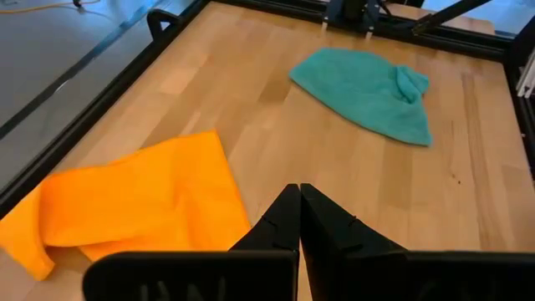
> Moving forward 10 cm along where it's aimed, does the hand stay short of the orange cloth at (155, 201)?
Yes.
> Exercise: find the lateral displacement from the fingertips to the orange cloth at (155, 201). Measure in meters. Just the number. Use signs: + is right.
-0.167
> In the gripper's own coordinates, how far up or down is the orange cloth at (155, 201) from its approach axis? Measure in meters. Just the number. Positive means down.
0.133
